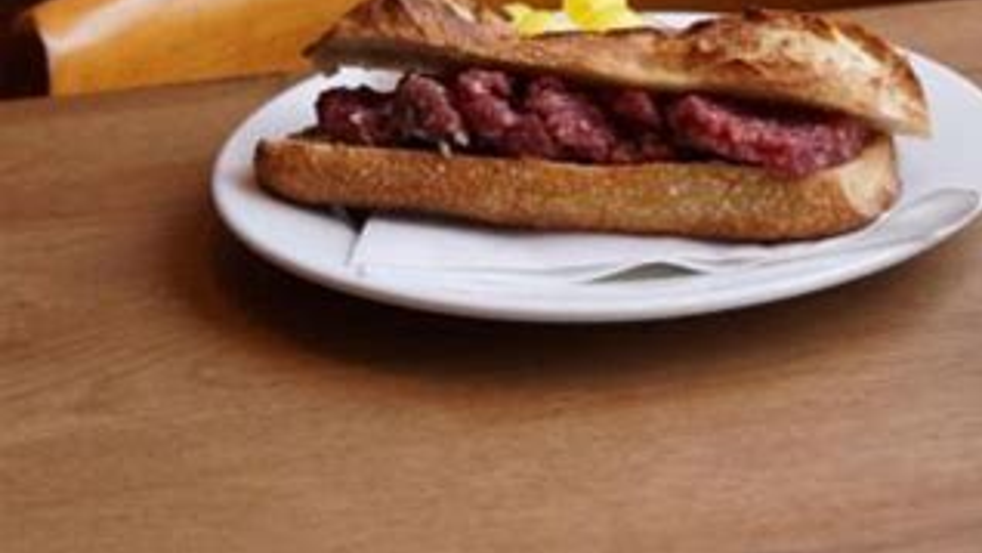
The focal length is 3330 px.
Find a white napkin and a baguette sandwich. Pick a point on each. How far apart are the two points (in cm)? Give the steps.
White napkin: pixel (622, 251), depth ≈ 100.1 cm
Baguette sandwich: pixel (606, 125), depth ≈ 103.3 cm
Gap across the image ≈ 3.8 cm
Depth gap = 103.3 − 100.1 = 3.2 cm
Straight-line distance = √(gap across the image² + depth gap²) = √(3.8² + 3.2²) = 5.0 cm
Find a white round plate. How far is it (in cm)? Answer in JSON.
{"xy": [634, 298], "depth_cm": 97.0}
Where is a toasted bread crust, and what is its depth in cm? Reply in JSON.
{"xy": [582, 193], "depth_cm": 101.4}
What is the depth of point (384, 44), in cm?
105.1
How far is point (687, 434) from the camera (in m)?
0.928
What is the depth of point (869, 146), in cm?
103.5
